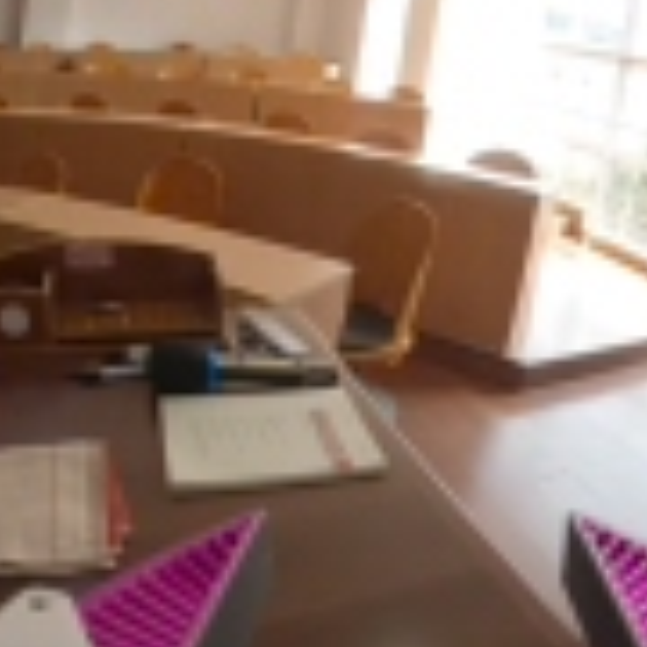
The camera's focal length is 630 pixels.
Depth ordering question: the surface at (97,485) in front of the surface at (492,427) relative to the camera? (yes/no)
Yes
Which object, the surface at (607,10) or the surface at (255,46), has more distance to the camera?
The surface at (255,46)
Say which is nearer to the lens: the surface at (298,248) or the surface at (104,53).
The surface at (298,248)
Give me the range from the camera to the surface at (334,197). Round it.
Approximately 3.0 m
